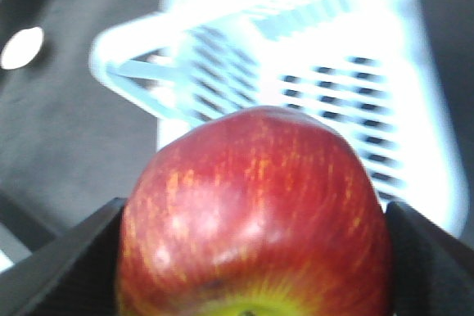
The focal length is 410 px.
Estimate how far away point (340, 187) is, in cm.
9.7
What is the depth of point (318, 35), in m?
0.487
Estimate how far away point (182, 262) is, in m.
0.082
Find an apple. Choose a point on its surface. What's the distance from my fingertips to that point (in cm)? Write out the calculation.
Where the fingertips would meet: pixel (267, 229), depth ≈ 12.0 cm
Apple: pixel (255, 235), depth ≈ 7.4 cm
Forward = object depth - fingertip depth = 7.4 - 12.0 = -4.6 cm
Right of the fingertips ≈ -0.2 cm
Down from the fingertips ≈ -1.1 cm
Total distance = sqrt(forward^2 + right^2 + down^2) = sqrt((-4.6)^2 + (-0.2)^2 + (-1.1)^2) = 4.7 cm
